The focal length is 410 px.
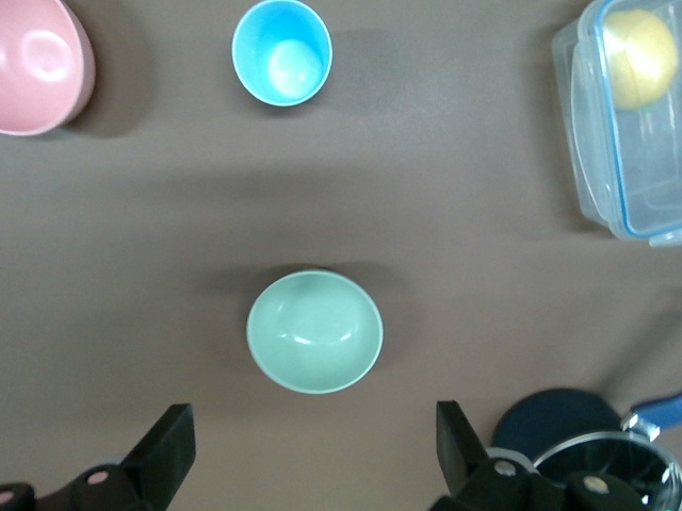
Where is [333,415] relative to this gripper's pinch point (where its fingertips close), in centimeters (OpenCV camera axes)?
(-0.2, 13.4, 33.9)

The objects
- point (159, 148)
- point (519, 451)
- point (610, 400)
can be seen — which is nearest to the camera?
point (159, 148)

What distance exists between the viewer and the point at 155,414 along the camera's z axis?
1.653 ft

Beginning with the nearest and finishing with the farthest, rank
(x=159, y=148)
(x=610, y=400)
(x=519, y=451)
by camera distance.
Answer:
(x=159, y=148) < (x=519, y=451) < (x=610, y=400)

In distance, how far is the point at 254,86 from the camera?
1.172 ft

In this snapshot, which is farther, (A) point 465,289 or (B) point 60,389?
(B) point 60,389

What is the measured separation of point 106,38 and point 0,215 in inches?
8.65

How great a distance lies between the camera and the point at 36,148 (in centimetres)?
41.3

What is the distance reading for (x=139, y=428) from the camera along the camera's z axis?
1.671 feet

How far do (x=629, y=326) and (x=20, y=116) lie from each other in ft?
2.179

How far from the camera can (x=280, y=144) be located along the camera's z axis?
410mm

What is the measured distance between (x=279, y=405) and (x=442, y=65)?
0.415 m

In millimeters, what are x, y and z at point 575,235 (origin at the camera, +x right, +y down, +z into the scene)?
(245, -23, 433)

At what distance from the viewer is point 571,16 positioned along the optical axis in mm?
374

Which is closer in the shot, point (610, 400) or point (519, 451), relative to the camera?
point (519, 451)

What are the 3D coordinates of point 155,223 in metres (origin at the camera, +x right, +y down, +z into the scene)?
(-0.199, -0.036, 0.434)

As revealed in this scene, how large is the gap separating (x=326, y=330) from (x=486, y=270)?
0.611ft

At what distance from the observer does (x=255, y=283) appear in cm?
45.4

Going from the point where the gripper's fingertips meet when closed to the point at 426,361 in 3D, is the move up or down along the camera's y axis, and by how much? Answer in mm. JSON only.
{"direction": "down", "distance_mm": 62}

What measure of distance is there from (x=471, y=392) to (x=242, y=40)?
0.440 meters

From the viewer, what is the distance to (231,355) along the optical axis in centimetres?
48.0

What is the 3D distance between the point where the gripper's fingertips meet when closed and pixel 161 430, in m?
0.059

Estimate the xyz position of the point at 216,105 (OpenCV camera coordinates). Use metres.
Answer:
(-0.124, -0.147, 0.400)

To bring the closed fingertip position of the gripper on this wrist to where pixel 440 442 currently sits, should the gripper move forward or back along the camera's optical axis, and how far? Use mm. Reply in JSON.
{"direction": "back", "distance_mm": 22}

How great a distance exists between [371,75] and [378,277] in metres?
0.205

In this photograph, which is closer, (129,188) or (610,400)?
(129,188)

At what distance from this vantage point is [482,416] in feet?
1.643
